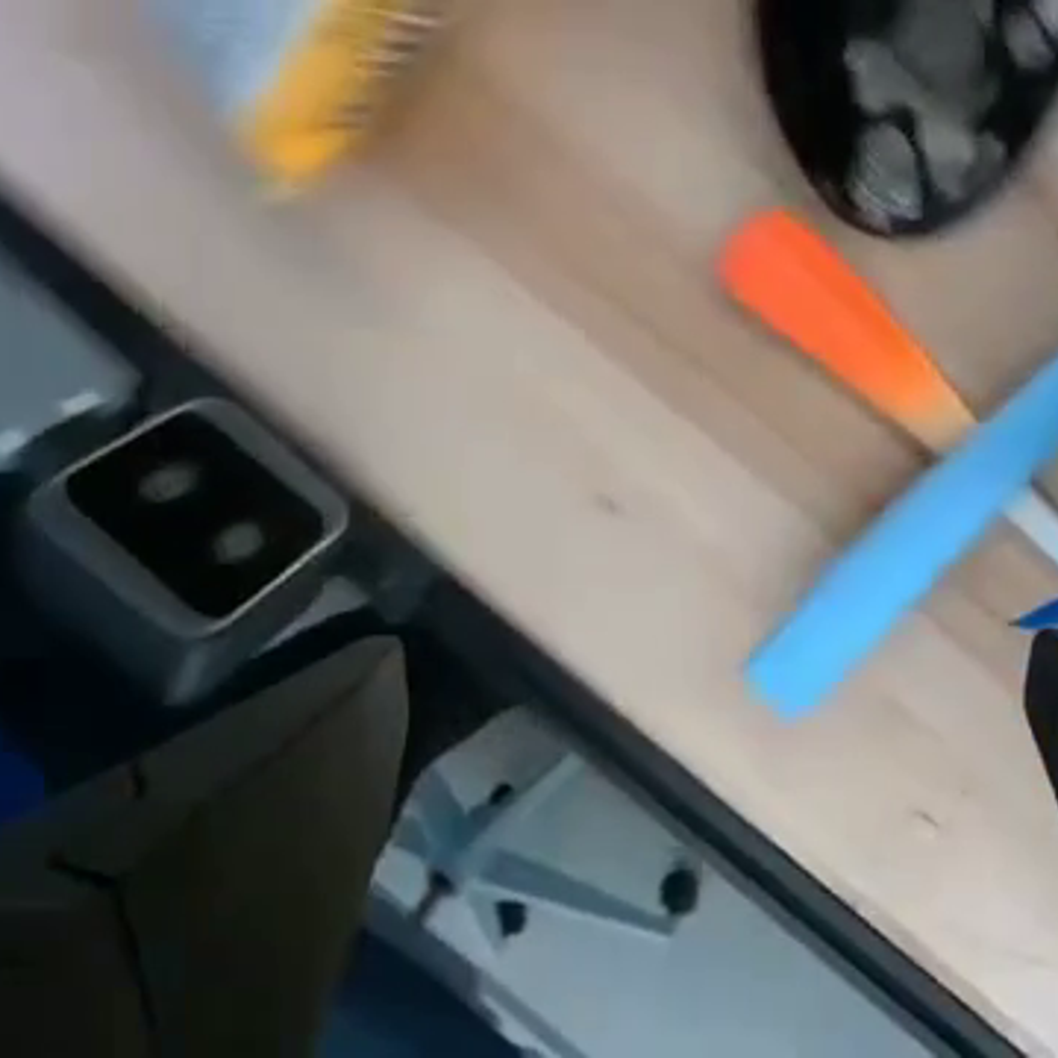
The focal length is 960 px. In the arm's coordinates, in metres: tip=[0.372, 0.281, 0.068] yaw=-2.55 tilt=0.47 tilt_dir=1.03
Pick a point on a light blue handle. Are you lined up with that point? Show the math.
Light blue handle: at (880, 577)
Going straight down, the gripper lands at: (882, 436)
Gap right in the picture ≈ 0.005 m
Gap up in the picture ≈ -0.020 m
Picture right, in the arm's axes = (cos(yaw), sin(yaw)) = (cos(-2.55), sin(-2.55)) = (-0.830, -0.558)
Picture up, in the arm's axes = (-sin(yaw), cos(yaw)) = (0.558, -0.830)
Move = gap right × picture right + gap up × picture up = 0.005 × (-0.830, -0.558) + (-0.020) × (0.558, -0.830) = (-0.015, 0.014) m
Target = tip + move = (0.372, 0.281) + (-0.015, 0.014) = (0.357, 0.295) m
Length of the move = √((-0.015)² + 0.014²) = 0.021 m
Lined up (within 0.02 m)? 0.021 ≥ 0.02, so no
